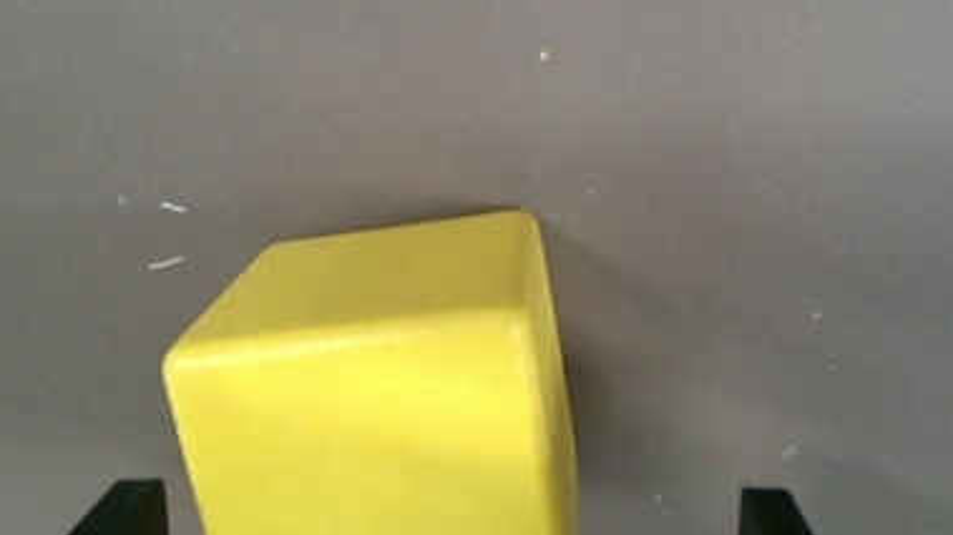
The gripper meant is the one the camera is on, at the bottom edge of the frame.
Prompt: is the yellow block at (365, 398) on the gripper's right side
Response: no

